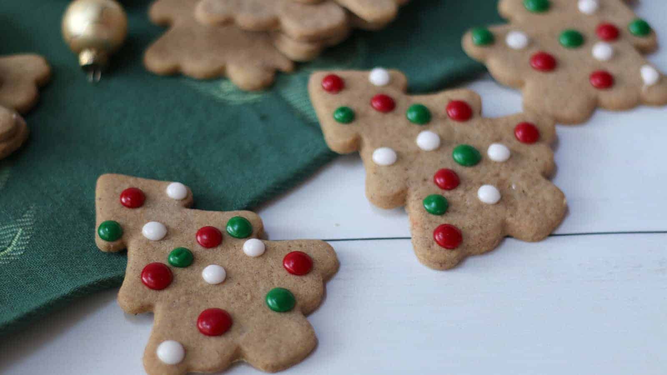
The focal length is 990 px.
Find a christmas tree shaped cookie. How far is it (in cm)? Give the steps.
Pixel: (442, 162)
Edge pixels: (308, 88), (556, 224)
Span in pixels = √((556 − 308)² + (224 − 88)²) = 283 px
True span ≈ 8.3 cm
Distance from the camera = focal length × true span / span in pixels = 990 × 8.3 / 283 = 29.0 cm
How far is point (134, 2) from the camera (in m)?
0.348
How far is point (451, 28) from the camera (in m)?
0.336
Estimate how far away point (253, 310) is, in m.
0.260
